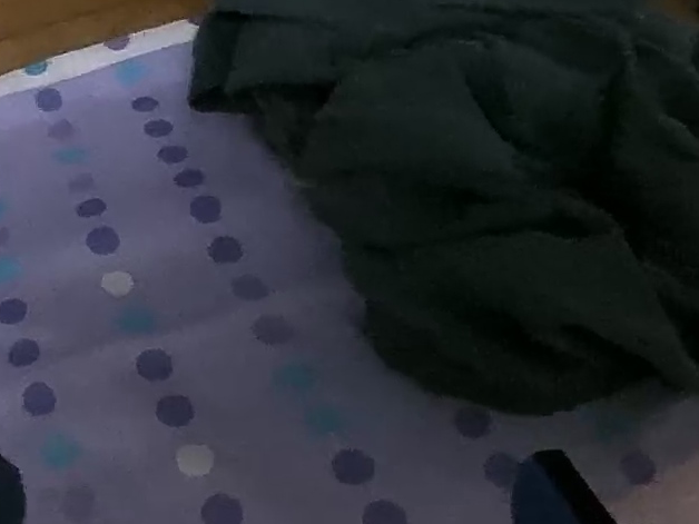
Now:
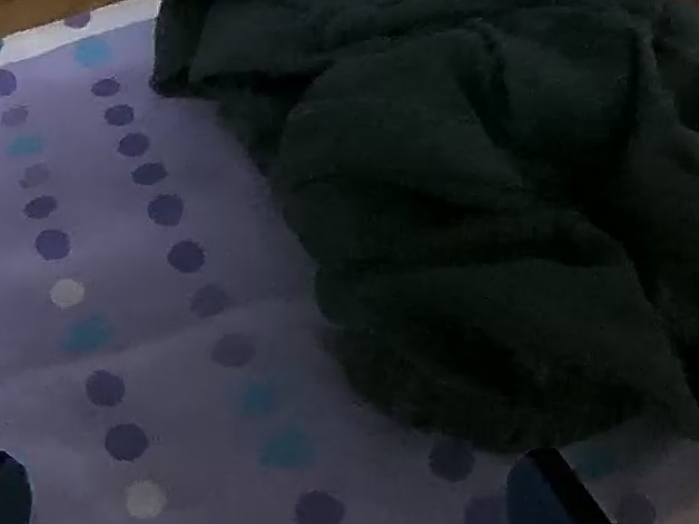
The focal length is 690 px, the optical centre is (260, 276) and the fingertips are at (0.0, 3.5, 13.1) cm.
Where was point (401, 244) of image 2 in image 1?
[419, 231]
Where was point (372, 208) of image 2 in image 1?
[391, 200]
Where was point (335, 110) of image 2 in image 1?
[355, 113]
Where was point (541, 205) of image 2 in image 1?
[542, 192]
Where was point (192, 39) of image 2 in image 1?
[225, 57]
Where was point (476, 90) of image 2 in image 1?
[481, 92]
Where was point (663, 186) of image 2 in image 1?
[651, 171]
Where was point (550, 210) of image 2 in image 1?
[550, 197]
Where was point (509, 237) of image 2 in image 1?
[515, 221]
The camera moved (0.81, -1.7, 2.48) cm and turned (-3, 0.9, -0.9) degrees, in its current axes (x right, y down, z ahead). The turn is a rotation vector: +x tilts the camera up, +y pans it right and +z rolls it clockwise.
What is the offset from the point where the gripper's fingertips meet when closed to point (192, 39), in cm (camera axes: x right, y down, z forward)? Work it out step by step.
Match in image 1: (225, 57)
Lens distortion: too large to triangulate
Depth ≈ 23.6 cm
Right of the camera ≈ -2.5 cm
Down from the camera ≈ -8.5 cm
From the fingertips = (right, down, depth) - fingertips = (-2.5, -8.5, 23.6) - (0.0, 3.5, 13.1) = (-2.5, -12.0, 10.5) cm
If I closed now, would that point be between the fingertips? no
